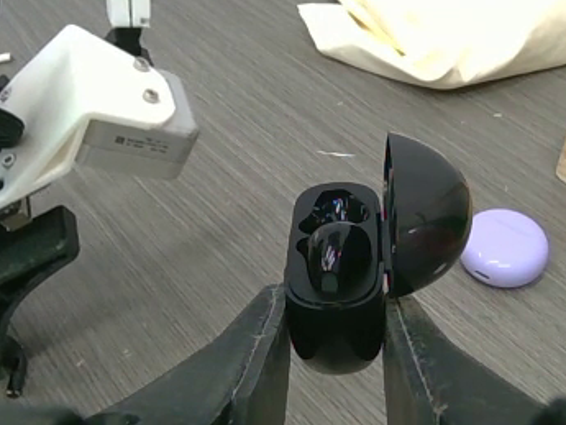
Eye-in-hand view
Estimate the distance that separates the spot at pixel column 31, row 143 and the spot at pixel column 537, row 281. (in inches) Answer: 10.2 in
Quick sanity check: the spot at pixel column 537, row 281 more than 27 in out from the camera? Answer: no
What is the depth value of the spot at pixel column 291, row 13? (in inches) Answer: 22.0 in
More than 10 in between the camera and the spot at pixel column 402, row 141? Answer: no
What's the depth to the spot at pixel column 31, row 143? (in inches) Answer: 8.8 in
